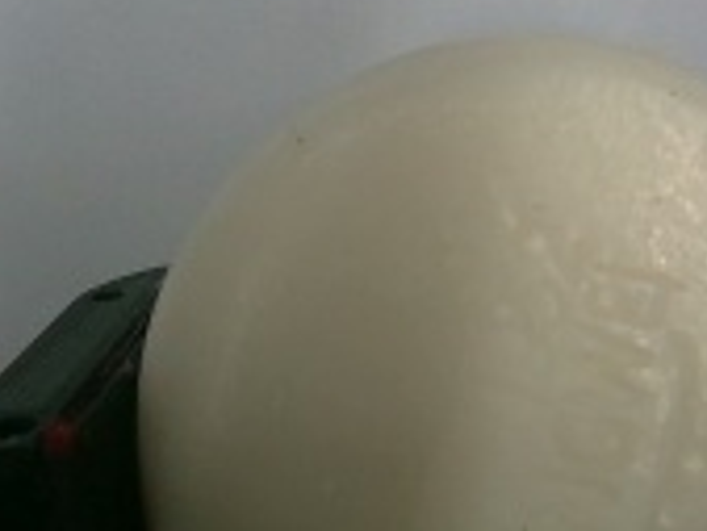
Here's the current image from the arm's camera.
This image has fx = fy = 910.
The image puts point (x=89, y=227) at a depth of 0.111m.
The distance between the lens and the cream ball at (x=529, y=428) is 0.065m.
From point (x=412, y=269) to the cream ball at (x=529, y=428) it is 0.014m.
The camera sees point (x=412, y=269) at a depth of 0.066m.
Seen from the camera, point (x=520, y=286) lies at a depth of 0.065m.
